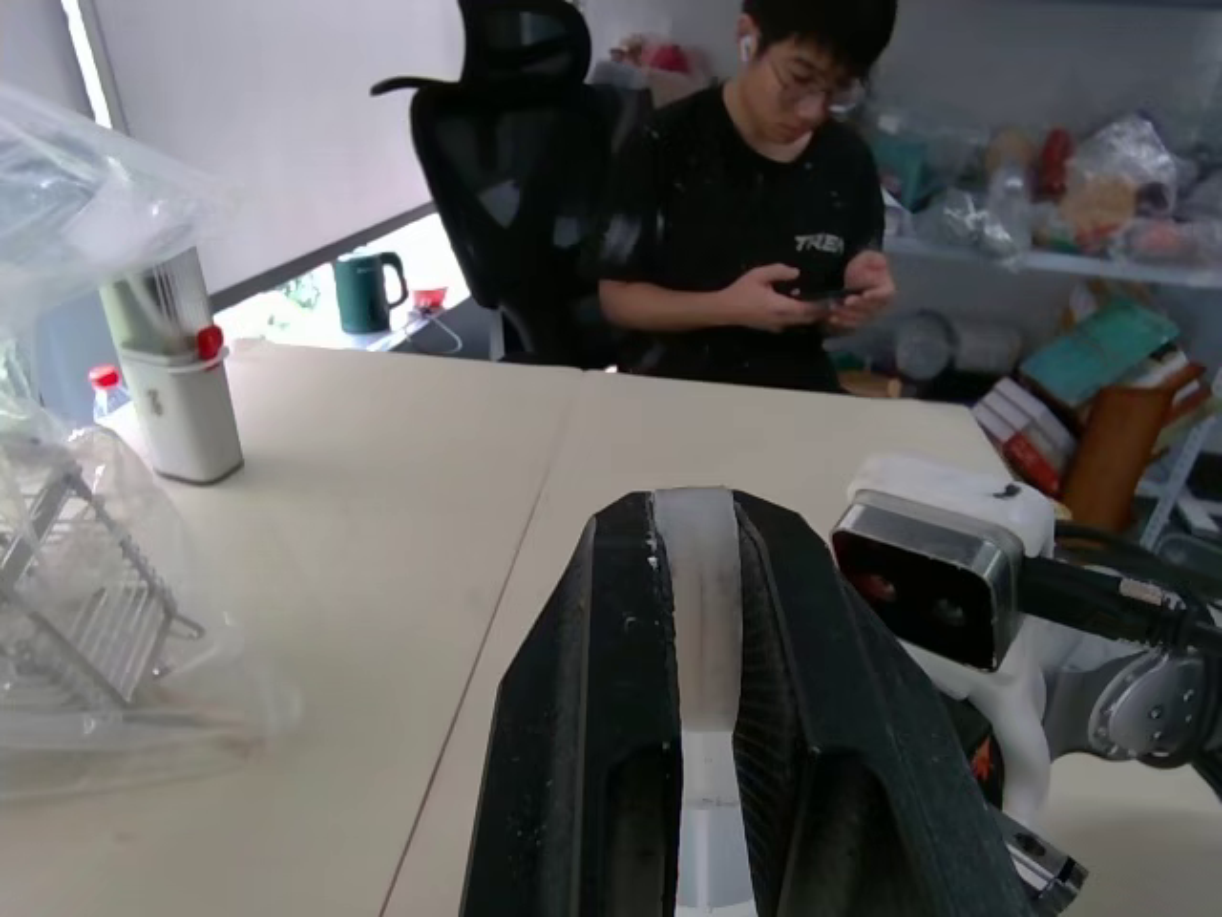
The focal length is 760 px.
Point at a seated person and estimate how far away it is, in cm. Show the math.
Location: (802, 193)
Opposite edges: (609, 193), (882, 197)
Apparent span = √((882 - 609)² + (197 - 193)²) = 273 px
Physical span ≈ 37.8 cm
Distance from the camera = focal length · physical span / apparent span = 760 · 37.8 / 273 = 105.2 cm
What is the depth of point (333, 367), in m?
0.748
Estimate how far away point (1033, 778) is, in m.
0.193
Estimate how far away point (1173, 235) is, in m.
1.392
